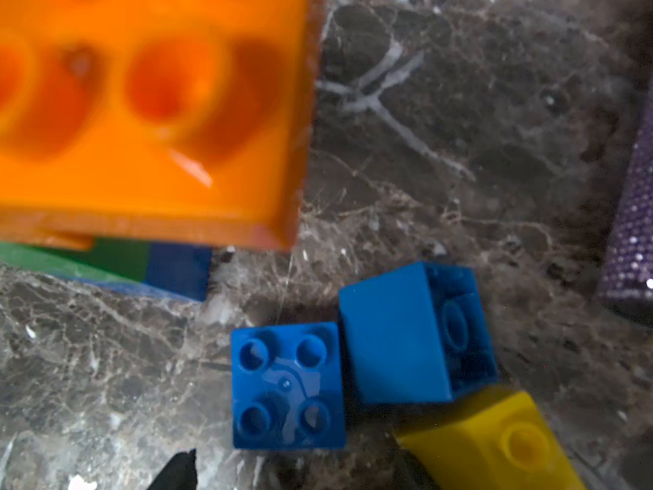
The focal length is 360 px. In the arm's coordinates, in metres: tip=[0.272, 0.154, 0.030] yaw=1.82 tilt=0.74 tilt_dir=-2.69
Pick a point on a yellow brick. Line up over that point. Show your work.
Yellow brick: pixel (511, 473)
Where the gripper would land: (302, 452)
Offset right in the image ≈ 0.052 m
Offset up in the image ≈ 0.004 m
Image right, in the arm's axes = (cos(yaw), sin(yaw)) = (cos(1.82), sin(1.82)) = (-0.247, 0.969)
Image up, in the arm's axes = (-sin(yaw), cos(yaw)) = (-0.969, -0.247)
Move = offset right · image right + offset up · image up = 0.052 · (-0.247, 0.969) + 0.004 · (-0.969, -0.247) = (-0.017, 0.049) m
New position = tip + move = (0.272, 0.154) + (-0.017, 0.049) = (0.255, 0.203) m
Distance to move = √((-0.017)² + 0.049²) = 0.052 m
Lined up before moving (within 0.02 m)? 0.052 ≥ 0.02, so no
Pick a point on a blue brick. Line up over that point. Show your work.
Blue brick: pixel (286, 385)
Where the gripper would land: (302, 452)
Offset right in the image ≈ -0.001 m
Offset up in the image ≈ 0.021 m
Image right, in the arm's axes = (cos(yaw), sin(yaw)) = (cos(1.82), sin(1.82)) = (-0.247, 0.969)
Image up, in the arm's axes = (-sin(yaw), cos(yaw)) = (-0.969, -0.247)
Move = offset right · image right + offset up · image up = -0.001 · (-0.247, 0.969) + 0.021 · (-0.969, -0.247) = (-0.020, -0.006) m
New position = tip + move = (0.272, 0.154) + (-0.020, -0.006) = (0.252, 0.148) m
Distance to move = √((-0.020)² + (-0.006)²) = 0.021 m
Lined up before moving (within 0.02 m)? 0.021 ≥ 0.02, so no
